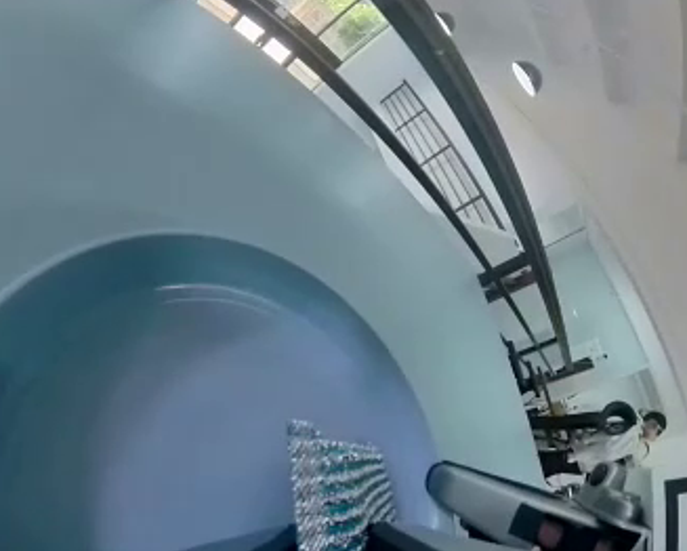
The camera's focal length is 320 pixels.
Q1. Is the spot at pixel <549, 148> in front of the spot at pixel <316, 446>, as seen from the camera?
A1. Nope.

Q2. Work out how far the spot at pixel <181, 127> is from the camera's viewpoint. Use a full sentence.
A2. Measured from the camera, the spot at pixel <181, 127> is 22.5cm away.

Q3. i need the depth for the spot at pixel <618, 438>
Use a full sentence.
A3. Relative to the camera, the spot at pixel <618, 438> sits at a depth of 116.5cm.

